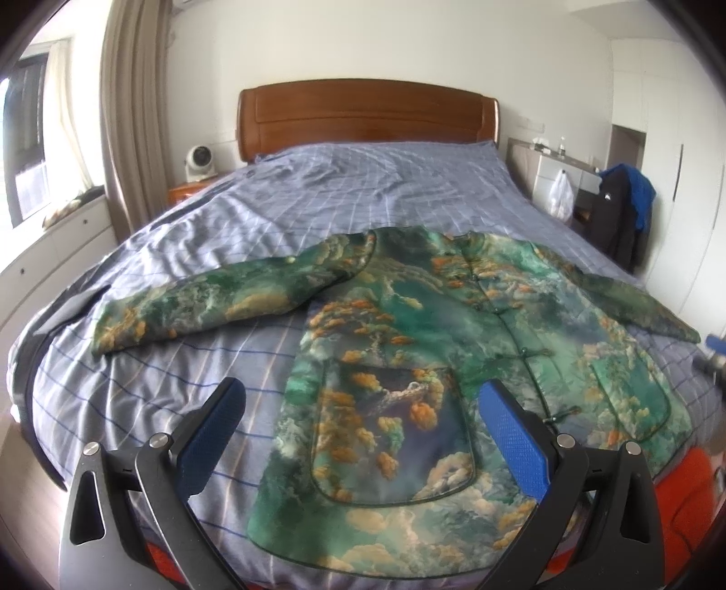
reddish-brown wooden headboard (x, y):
x=367, y=114
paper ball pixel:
not in this picture
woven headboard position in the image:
woven headboard not found
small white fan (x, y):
x=200, y=161
